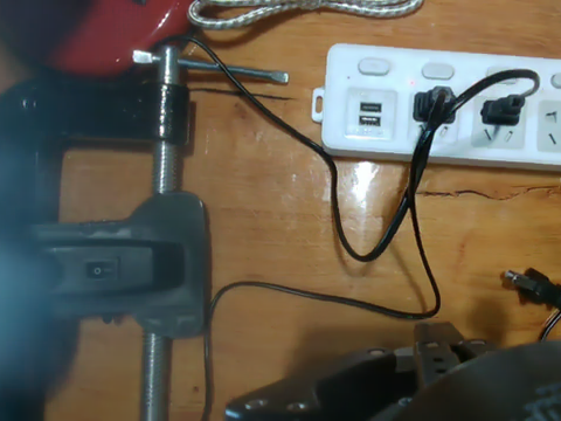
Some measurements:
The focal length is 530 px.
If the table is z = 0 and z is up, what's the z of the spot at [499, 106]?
About 4.6 centimetres
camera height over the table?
About 37.1 centimetres
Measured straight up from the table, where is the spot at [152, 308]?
About 3.3 centimetres
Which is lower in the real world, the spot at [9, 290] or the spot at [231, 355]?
The spot at [231, 355]
